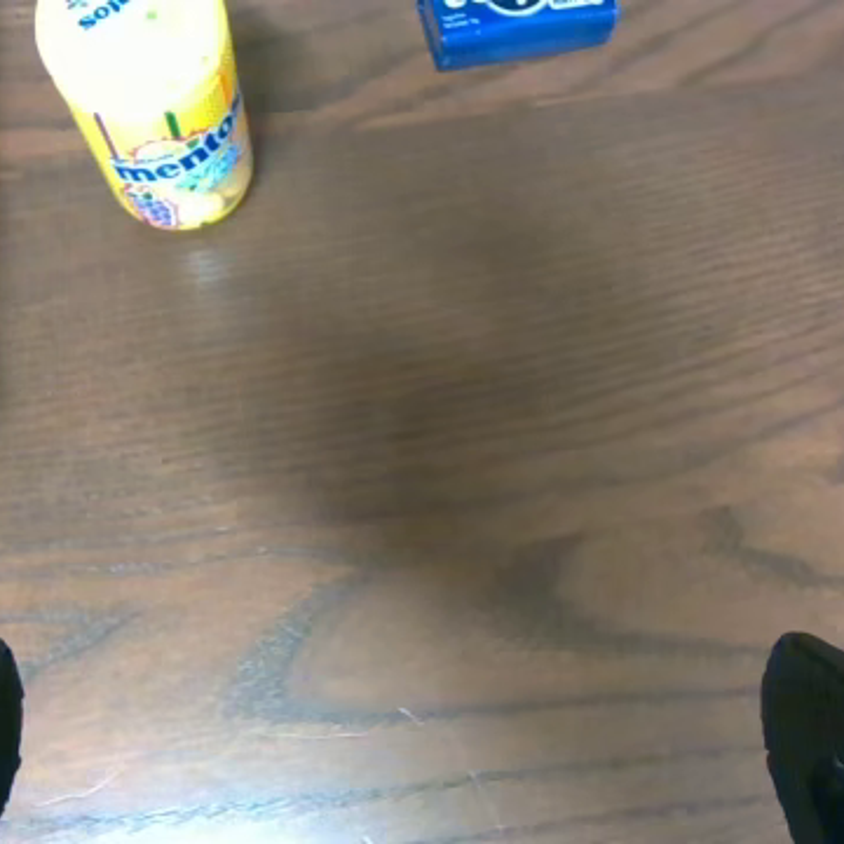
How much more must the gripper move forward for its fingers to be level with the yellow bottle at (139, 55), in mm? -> 169 millimetres.
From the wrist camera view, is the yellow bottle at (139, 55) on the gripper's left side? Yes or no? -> Yes.
